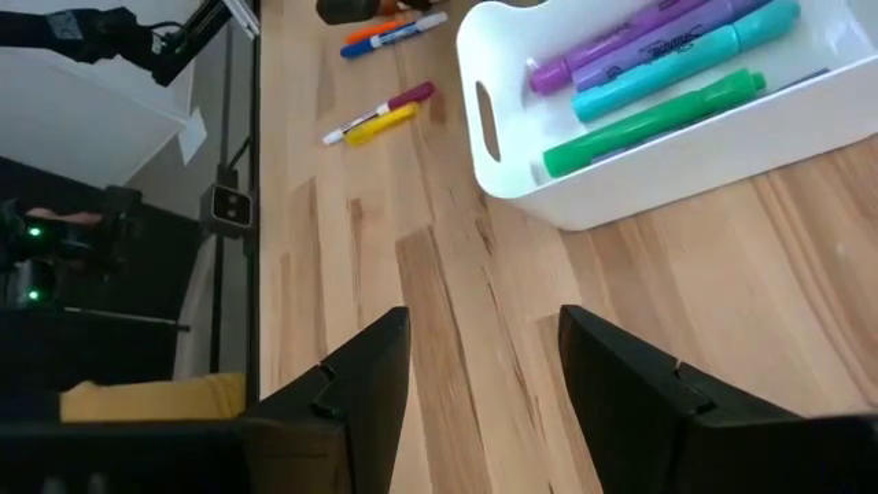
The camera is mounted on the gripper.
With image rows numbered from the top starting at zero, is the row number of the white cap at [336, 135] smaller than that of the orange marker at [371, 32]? no
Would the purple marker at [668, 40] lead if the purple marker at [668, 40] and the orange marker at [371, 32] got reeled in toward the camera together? yes
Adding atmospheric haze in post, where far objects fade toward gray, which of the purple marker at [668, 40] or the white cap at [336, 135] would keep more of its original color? the purple marker
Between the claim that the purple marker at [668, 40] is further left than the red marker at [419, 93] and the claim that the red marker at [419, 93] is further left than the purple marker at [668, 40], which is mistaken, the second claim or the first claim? the first claim
